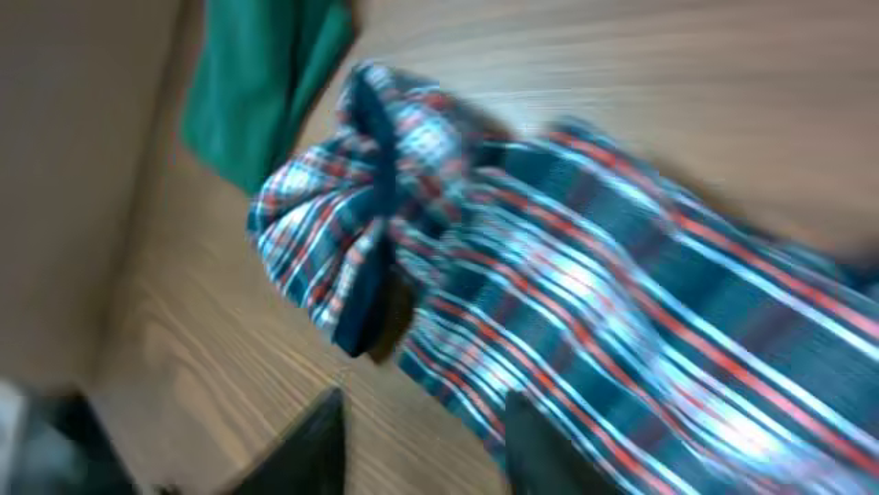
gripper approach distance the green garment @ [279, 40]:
15.2 in
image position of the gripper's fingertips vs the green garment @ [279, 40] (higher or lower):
lower
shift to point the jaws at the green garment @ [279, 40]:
5.9 in left; 2.9 in up
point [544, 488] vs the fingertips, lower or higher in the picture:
lower
